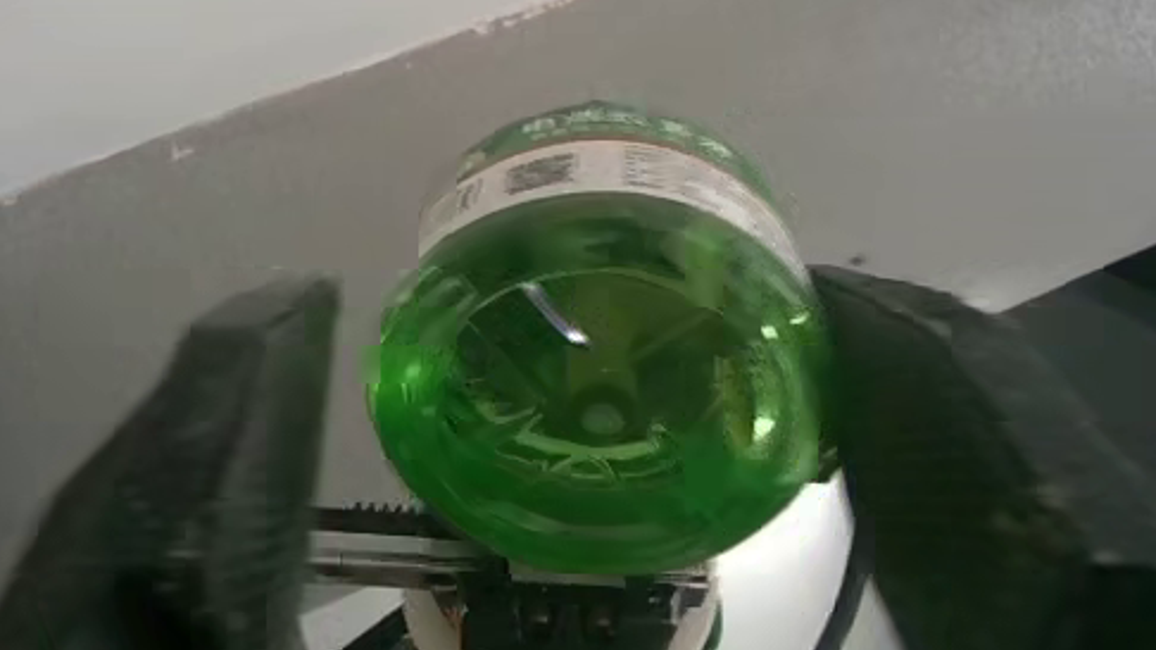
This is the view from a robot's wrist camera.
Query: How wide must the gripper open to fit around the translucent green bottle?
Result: 42 mm.
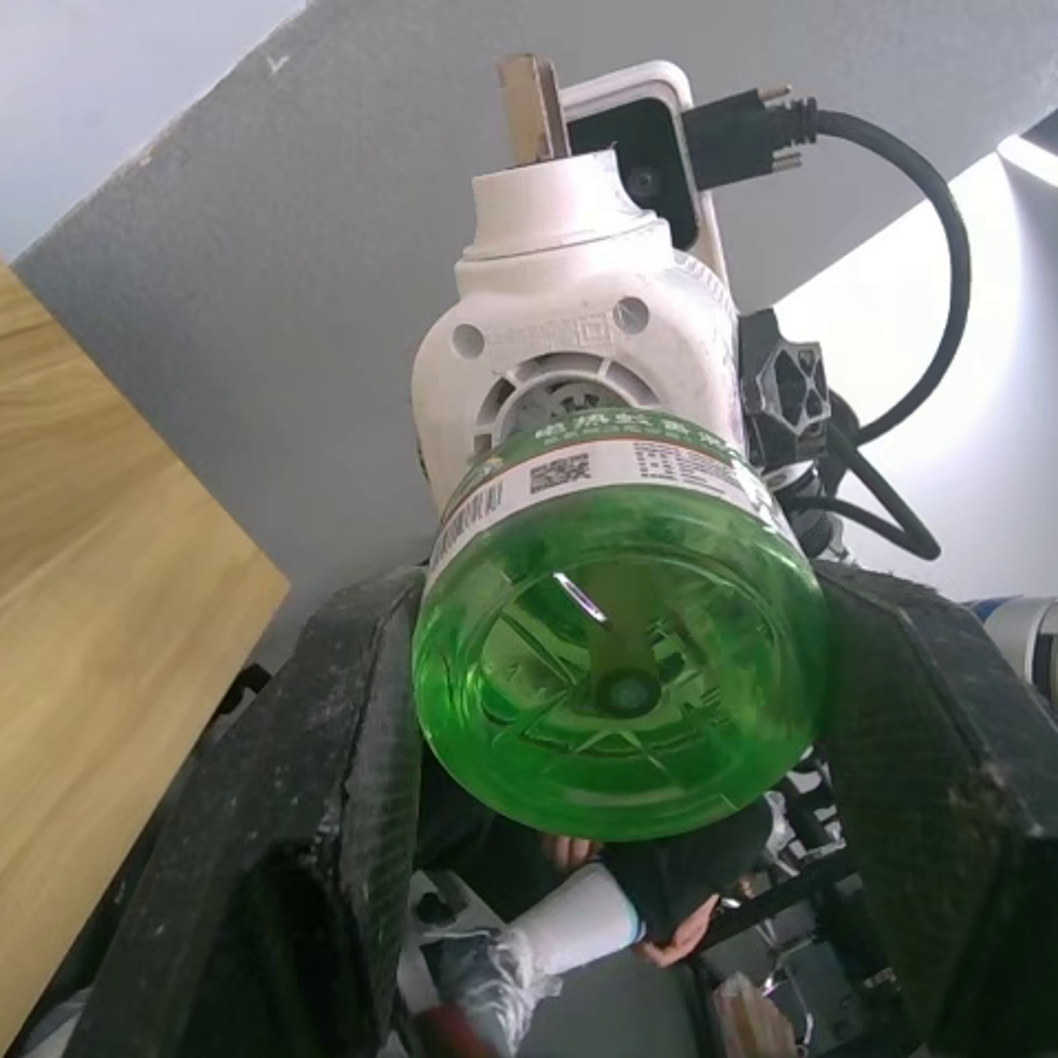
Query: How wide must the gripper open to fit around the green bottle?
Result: 40 mm.
